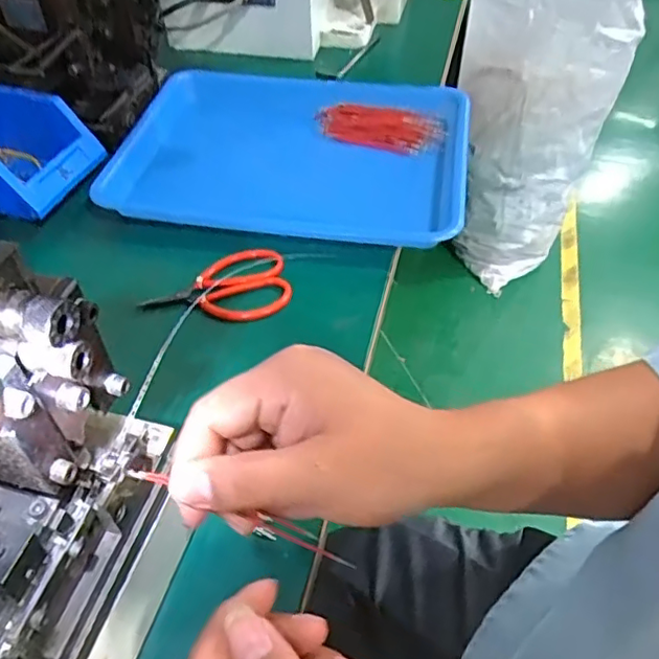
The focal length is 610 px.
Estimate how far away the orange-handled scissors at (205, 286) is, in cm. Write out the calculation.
Edge pixels: (137, 307), (284, 263)
Physical span across the view: about 12.0 cm
Apparent span = sqrt((284 - 137)^2 + (307 - 263)^2) = 153 px
Distance from the camera = focal length * physical span / apparent span = 610 * 12.0 / 153 = 47.8 cm
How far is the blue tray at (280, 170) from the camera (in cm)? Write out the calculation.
Edge pixels: (93, 182), (465, 207)
Physical span across the view: about 36.9 cm
Apparent span = sqrt((465 - 93)^2 + (207 - 182)^2) = 373 px
Distance from the camera = focal length * physical span / apparent span = 610 * 36.9 / 373 = 60.3 cm
